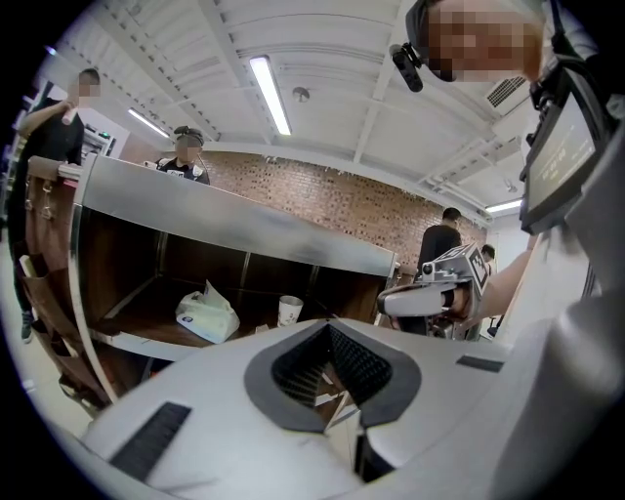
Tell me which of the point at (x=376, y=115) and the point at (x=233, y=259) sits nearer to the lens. I'd say the point at (x=233, y=259).
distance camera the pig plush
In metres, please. This photo doesn't show any pig plush.
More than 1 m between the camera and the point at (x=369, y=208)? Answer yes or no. yes
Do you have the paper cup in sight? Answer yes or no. yes
